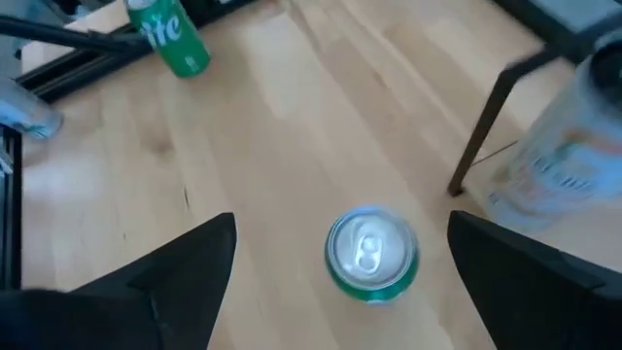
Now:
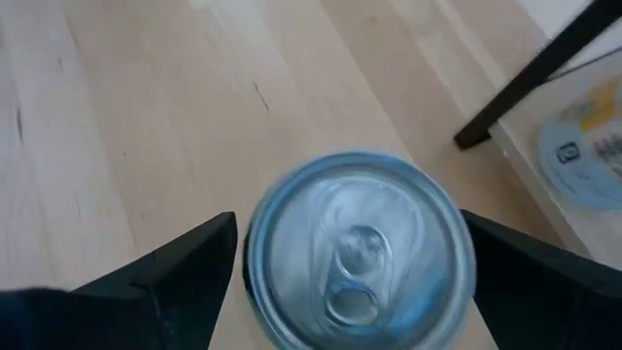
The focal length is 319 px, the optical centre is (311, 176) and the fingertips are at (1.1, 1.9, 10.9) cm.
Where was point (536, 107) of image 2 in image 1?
[483, 172]
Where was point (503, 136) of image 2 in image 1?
[468, 189]
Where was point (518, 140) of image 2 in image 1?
[478, 192]
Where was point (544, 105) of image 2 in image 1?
[485, 173]
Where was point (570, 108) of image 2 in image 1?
[492, 174]
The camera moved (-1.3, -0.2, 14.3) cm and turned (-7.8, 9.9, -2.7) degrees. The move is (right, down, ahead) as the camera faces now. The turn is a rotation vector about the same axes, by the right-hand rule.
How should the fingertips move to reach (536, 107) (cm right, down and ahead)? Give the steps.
In image 1: (483, 172)
Lens distortion: small
Without the rotation = (483, 172) rotated by (7.8, -9.9, 2.7) degrees = (419, 136)
Disparity in x = 419 - 536 = -117 px
Pixels from centre = 419 - 311 = 108 px
Depth = (focal length · move right - pixels from centre · move ahead) / disparity = (319 · (-1.3) - 108 · 14.3) / (-117) = (-414.7 - 1544.4) / (-117) = -1959.1 / (-117) = 16.7 cm
Right of the camera ≈ 12.0 cm
Down from the camera ≈ -3.7 cm
Offset = (right, down, depth) - fingertips = (12.0, -3.7, 16.7) - (1.1, 1.9, 10.9) = (10.9, -5.6, 5.8) cm
Between the fingers? no
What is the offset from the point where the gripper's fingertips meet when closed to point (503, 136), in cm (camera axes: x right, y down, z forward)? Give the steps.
In image 1: (468, 189)
Lens distortion: small
Without the rotation = (468, 189) rotated by (7.8, -9.9, 2.7) degrees = (405, 152)
Disparity in x = 405 - 503 = -98 px
Pixels from centre = 405 - 311 = 94 px
Depth = (focal length · move right - pixels from centre · move ahead) / disparity = (319 · (-1.3) - 94 · 14.3) / (-98) = (-414.7 - 1344.2) / (-98) = -1758.9 / (-98) = 17.9 cm
Right of the camera ≈ 10.9 cm
Down from the camera ≈ -2.3 cm
Offset = (right, down, depth) - fingertips = (10.9, -2.3, 17.9) - (1.1, 1.9, 10.9) = (9.8, -4.2, 7.0) cm
Between the fingers? no
